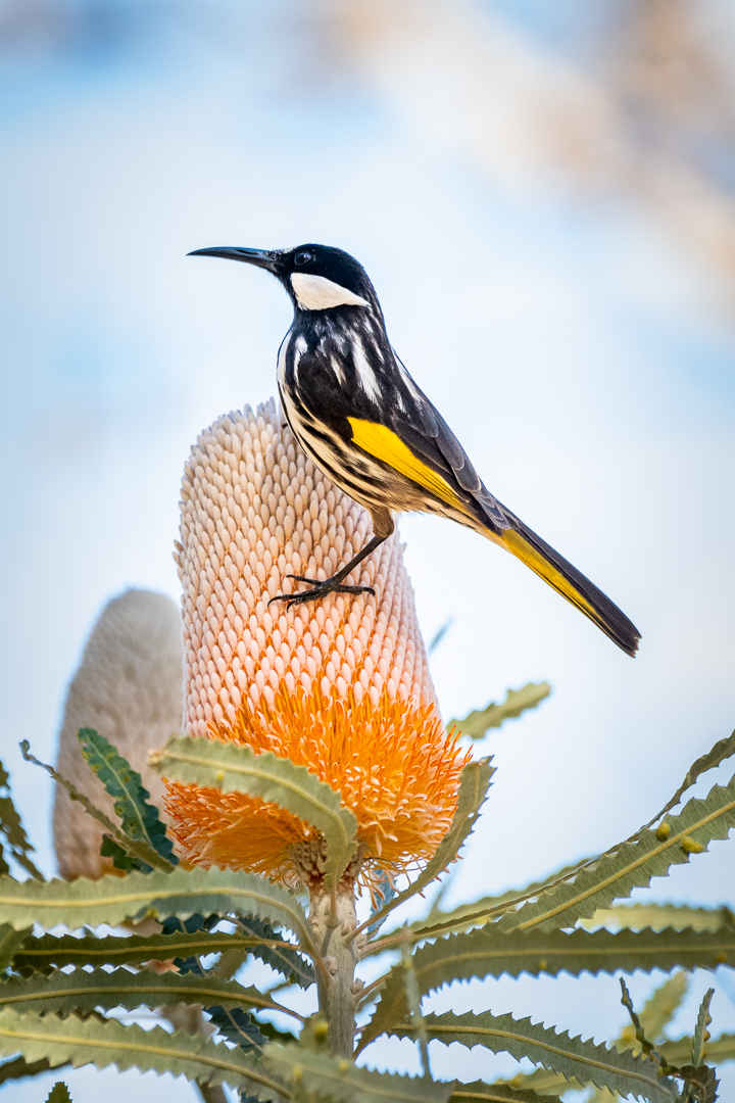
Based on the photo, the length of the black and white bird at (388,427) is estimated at 17 centimeters.
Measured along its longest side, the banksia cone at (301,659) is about 13 centimeters.
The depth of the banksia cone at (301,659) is 40 centimeters.
